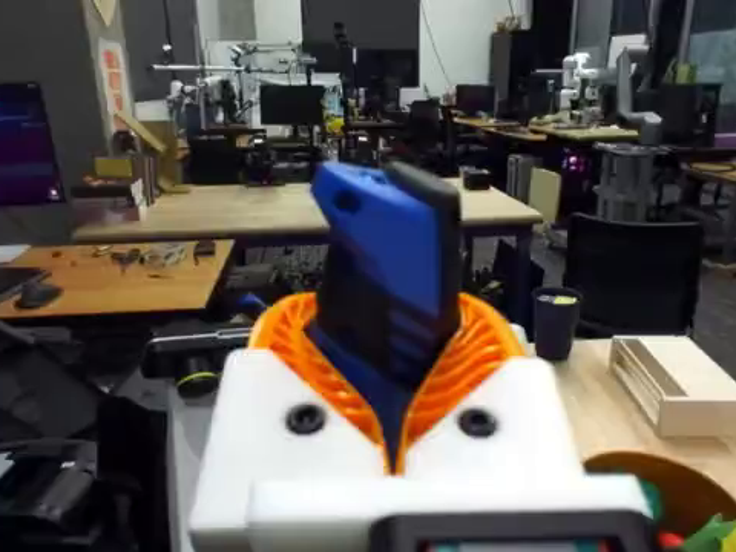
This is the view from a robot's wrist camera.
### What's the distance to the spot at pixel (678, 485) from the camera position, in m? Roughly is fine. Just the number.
0.5

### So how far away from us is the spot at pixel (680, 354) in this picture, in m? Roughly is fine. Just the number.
0.8

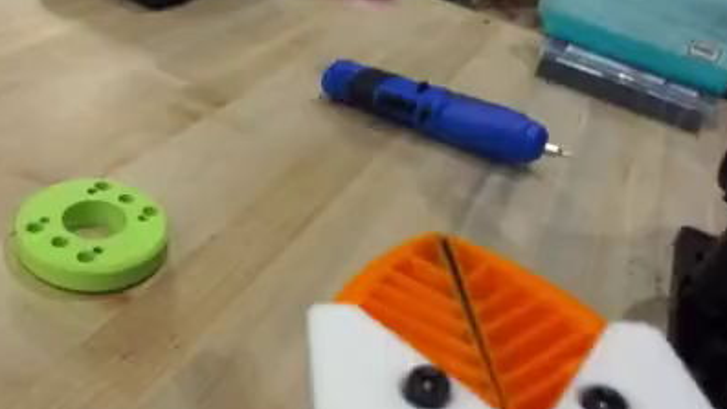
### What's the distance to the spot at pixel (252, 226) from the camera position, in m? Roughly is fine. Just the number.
0.5

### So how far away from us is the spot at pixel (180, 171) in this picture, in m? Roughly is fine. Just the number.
0.5

